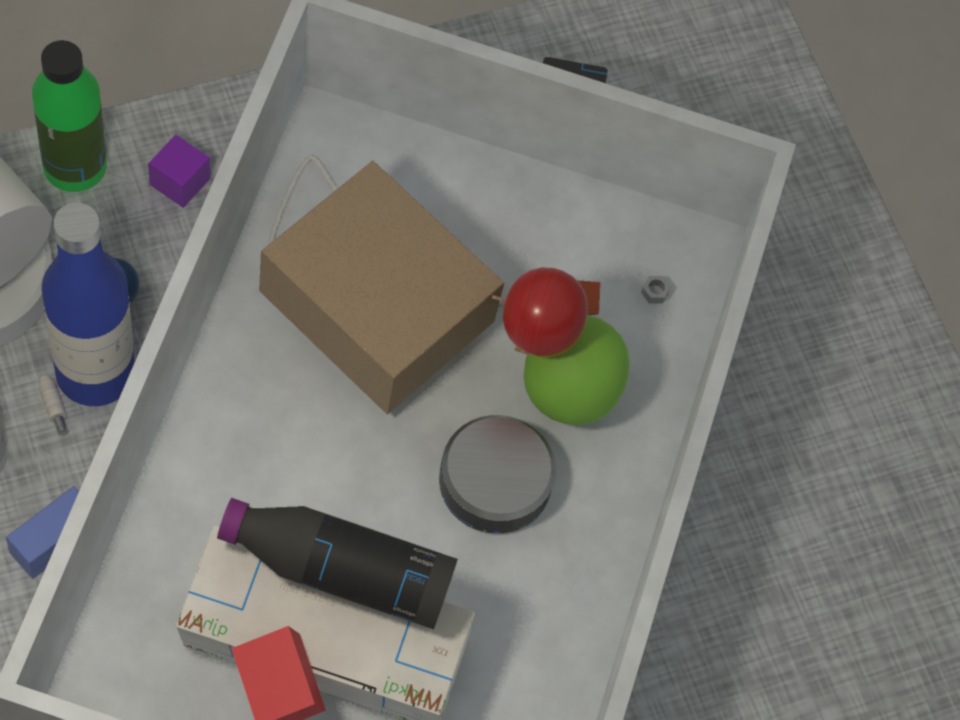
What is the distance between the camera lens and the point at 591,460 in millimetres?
1785

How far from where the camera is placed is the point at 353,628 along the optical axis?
1631 millimetres

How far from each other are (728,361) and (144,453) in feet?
1.43

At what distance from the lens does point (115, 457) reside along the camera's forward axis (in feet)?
5.36

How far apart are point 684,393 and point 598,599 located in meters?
0.18

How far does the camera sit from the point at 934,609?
1761 millimetres

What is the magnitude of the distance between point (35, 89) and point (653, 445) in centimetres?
53.6

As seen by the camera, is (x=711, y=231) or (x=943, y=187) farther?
(x=943, y=187)

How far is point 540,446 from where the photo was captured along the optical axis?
174.7cm

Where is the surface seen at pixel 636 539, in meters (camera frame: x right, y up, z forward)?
(0.117, -0.134, 1.760)

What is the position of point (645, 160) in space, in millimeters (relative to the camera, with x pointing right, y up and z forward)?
(130, 157, 1848)

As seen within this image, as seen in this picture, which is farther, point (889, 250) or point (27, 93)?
point (27, 93)

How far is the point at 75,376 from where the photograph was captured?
172.5 cm

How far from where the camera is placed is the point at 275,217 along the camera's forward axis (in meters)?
1.85

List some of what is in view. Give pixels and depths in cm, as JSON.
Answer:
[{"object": "can", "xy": [497, 474], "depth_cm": 173.4}, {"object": "box", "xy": [329, 632], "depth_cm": 162.9}]

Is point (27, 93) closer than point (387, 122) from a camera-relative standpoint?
No

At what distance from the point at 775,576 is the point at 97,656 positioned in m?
0.50

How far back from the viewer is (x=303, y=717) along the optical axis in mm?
1604
